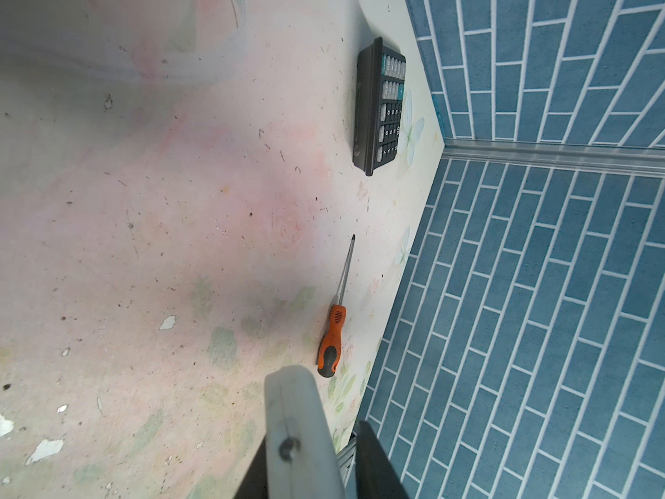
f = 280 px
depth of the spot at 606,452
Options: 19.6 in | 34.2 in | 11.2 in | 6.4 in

19.6 in

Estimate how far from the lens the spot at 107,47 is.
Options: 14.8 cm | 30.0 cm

14.8 cm

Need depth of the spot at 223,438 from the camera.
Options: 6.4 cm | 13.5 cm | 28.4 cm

28.4 cm

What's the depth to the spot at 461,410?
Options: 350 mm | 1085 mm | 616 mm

616 mm

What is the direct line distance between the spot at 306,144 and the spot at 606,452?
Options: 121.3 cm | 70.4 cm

70.4 cm

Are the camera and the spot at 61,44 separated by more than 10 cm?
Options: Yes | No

Yes

